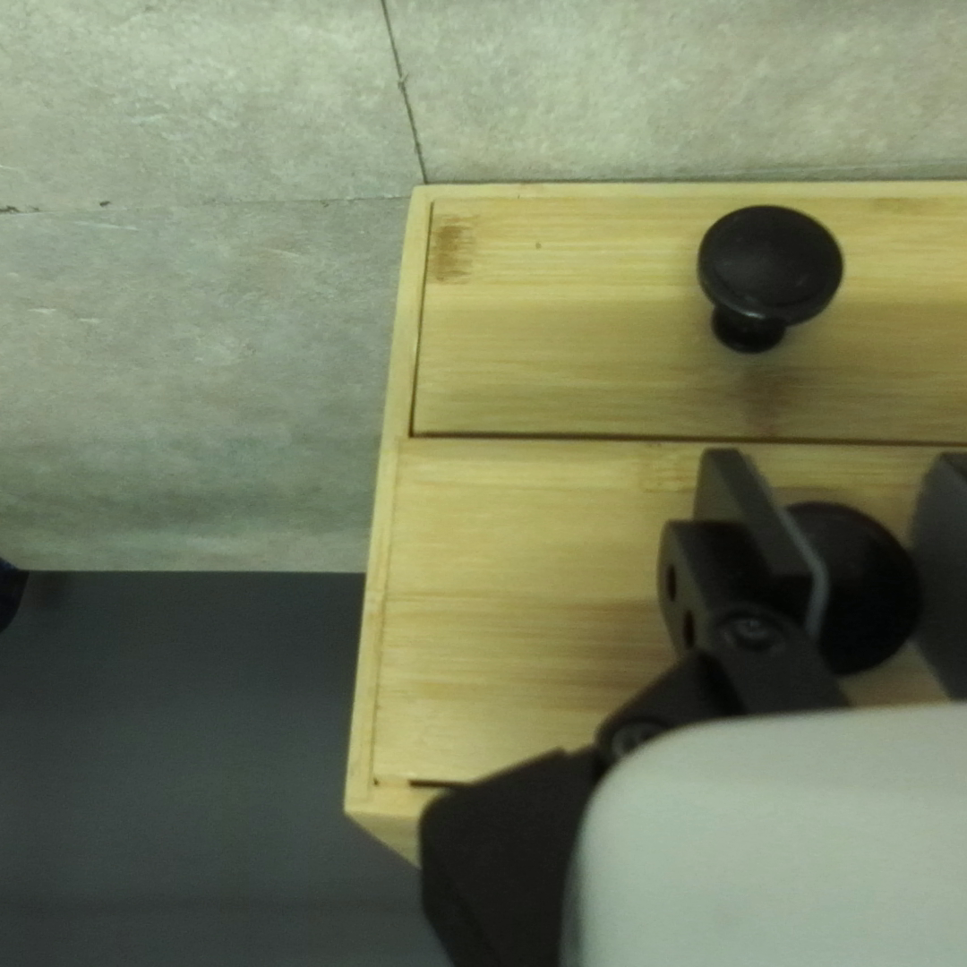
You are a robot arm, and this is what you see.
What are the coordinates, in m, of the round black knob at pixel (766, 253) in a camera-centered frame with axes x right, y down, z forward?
[0.068, -0.050, 0.207]
